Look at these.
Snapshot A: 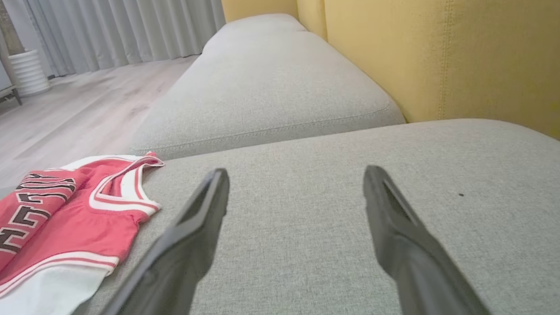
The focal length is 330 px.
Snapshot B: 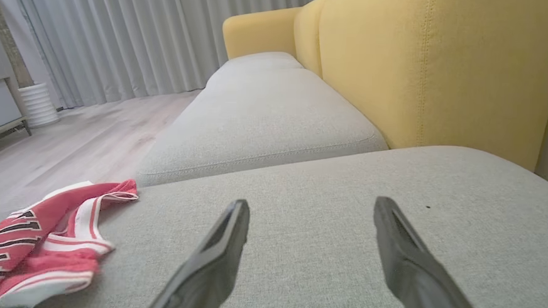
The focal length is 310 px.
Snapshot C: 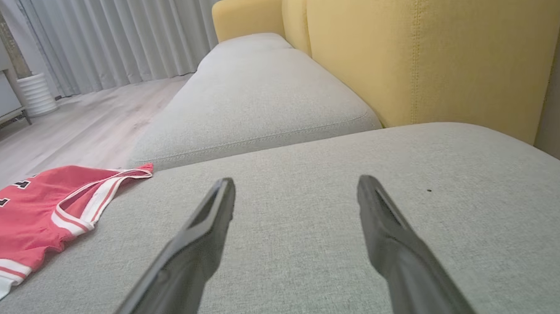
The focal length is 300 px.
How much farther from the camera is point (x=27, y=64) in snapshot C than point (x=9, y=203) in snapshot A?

292.3 centimeters

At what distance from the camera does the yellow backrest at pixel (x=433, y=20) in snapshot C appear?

51.2 centimeters

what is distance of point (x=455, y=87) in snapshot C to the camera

56.0 centimeters

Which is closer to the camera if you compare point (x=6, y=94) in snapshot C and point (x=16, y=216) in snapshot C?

Point (x=16, y=216) in snapshot C

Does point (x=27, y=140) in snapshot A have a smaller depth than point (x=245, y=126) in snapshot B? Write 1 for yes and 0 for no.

0

